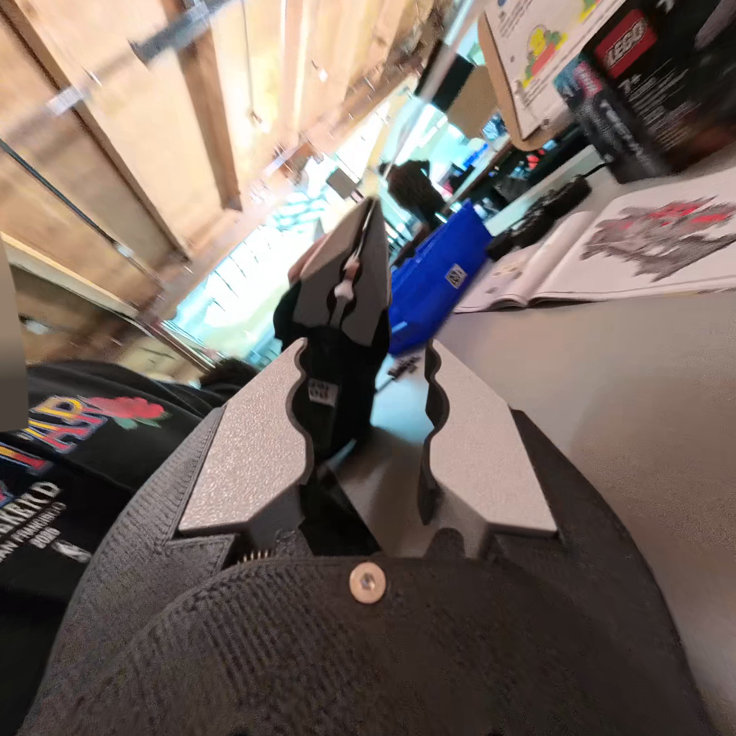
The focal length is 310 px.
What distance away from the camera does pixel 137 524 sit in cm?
6.1

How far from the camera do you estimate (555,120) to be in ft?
1.33

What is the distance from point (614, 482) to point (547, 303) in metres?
0.21

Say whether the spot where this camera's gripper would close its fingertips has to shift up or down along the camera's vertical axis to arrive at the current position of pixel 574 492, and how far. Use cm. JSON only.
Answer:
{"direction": "down", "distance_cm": 4.2}

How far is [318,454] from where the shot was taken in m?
0.22

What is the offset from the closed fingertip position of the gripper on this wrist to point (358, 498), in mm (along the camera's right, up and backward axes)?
(-10, -159, -189)

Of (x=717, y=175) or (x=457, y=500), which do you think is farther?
(x=717, y=175)

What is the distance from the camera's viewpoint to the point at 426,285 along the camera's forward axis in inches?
21.18

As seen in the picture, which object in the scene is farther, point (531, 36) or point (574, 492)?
point (531, 36)

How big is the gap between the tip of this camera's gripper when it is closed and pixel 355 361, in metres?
0.10

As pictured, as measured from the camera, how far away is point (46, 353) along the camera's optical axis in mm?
4013

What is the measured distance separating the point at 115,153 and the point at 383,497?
3.93 meters

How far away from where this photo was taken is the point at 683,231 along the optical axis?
222 mm

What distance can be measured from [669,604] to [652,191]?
1.074 ft

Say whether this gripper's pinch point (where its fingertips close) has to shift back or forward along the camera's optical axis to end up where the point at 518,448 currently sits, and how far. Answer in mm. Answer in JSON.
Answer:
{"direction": "back", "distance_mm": 74}

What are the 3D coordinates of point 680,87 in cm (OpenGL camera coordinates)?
(24.7, 22.2, -24.4)

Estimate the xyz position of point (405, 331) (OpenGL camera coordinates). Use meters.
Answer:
(0.066, 0.065, -0.542)

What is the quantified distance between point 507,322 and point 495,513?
322mm

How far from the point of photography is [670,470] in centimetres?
13.2

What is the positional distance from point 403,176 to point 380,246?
103.28 inches

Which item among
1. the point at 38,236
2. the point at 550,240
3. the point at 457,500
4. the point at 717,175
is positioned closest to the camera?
the point at 457,500

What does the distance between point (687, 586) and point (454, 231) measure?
0.57 metres

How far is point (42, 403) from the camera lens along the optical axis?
0.25 meters

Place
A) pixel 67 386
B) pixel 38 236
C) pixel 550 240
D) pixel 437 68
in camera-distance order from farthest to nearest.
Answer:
1. pixel 38 236
2. pixel 437 68
3. pixel 550 240
4. pixel 67 386

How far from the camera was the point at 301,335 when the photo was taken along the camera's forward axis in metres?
0.24

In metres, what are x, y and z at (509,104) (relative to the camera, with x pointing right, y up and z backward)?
(0.213, 0.397, -0.465)

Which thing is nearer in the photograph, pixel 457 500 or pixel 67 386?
pixel 457 500
